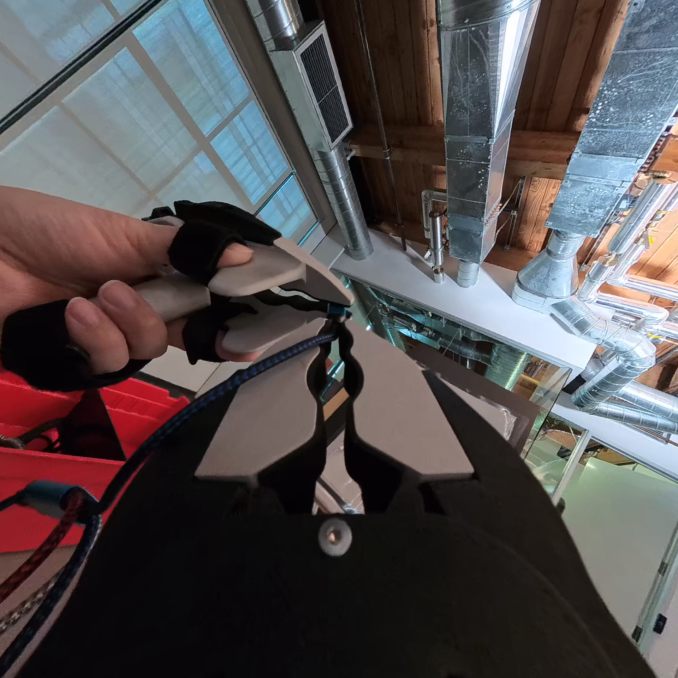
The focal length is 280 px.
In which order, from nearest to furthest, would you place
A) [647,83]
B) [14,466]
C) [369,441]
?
1. [369,441]
2. [14,466]
3. [647,83]

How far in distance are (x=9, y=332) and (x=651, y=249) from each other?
3551 mm

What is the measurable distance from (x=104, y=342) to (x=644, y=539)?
4.733m

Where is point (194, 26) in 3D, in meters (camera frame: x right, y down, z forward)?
(-1.095, -2.374, 2.160)

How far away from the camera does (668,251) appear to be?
2.257m

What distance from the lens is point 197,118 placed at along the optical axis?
7.973ft

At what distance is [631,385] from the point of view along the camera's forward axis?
268.1cm

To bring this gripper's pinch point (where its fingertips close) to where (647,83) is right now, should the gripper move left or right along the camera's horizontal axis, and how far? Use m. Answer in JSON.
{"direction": "right", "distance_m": 1.322}

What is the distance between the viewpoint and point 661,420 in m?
2.683

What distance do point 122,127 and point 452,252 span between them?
2.861 meters

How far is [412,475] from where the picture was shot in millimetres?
64

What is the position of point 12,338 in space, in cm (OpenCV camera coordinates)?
(-13.1, 0.0, 11.4)

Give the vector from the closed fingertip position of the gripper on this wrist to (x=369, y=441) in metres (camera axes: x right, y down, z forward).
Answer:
(0.009, 0.033, -0.073)

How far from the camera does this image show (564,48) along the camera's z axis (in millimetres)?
1709

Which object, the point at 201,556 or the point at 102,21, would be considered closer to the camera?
the point at 201,556

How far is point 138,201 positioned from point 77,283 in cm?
293.5

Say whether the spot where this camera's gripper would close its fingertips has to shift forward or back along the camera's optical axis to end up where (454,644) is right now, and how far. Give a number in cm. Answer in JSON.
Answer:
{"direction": "back", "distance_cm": 10.6}

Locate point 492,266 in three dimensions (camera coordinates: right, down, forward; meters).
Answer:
(1.676, -0.795, 3.100)

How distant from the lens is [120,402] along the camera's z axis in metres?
0.442

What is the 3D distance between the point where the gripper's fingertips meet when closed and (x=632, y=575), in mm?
4596

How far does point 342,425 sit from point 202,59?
316.9 cm

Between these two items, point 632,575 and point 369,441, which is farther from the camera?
point 632,575

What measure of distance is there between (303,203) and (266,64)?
133.0cm

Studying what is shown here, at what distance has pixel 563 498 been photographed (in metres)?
3.739

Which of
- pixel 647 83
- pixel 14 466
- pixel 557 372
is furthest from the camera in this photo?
pixel 557 372

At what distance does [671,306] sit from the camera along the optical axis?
235.5 cm

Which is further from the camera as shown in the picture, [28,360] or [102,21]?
[102,21]
